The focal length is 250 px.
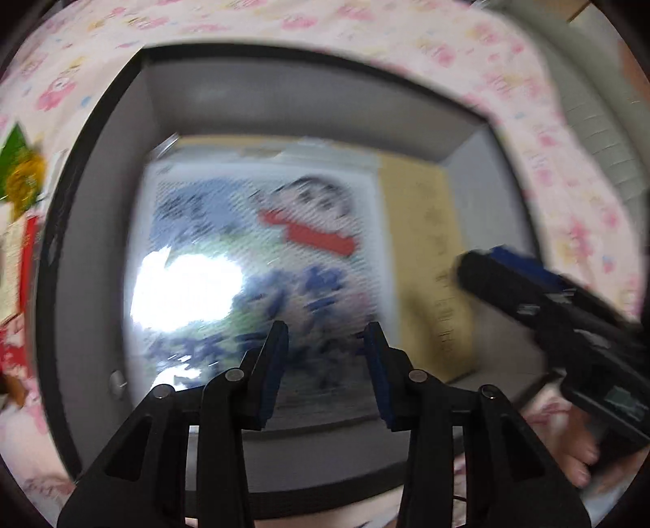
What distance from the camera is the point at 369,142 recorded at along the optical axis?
211mm

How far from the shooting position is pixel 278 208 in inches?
5.89

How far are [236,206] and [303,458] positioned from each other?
0.480ft

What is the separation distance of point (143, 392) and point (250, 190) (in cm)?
14.1

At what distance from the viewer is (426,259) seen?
19.7 centimetres

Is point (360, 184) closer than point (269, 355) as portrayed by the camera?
No

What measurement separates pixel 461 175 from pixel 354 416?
243 mm

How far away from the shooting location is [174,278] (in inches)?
4.86

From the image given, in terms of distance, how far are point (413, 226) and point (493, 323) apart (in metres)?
0.118

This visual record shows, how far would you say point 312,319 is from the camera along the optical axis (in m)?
0.142

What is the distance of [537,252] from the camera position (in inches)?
5.65

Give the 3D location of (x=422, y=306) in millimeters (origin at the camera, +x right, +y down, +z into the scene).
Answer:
(79, 33, 185)

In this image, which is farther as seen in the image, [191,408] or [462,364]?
[462,364]

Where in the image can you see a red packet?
[24,260]

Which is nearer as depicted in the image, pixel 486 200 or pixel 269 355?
pixel 269 355

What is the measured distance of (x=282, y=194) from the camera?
15.3 centimetres

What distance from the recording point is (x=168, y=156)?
13.9 centimetres

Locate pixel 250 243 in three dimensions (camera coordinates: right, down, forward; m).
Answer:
(-0.042, -0.012, 0.140)
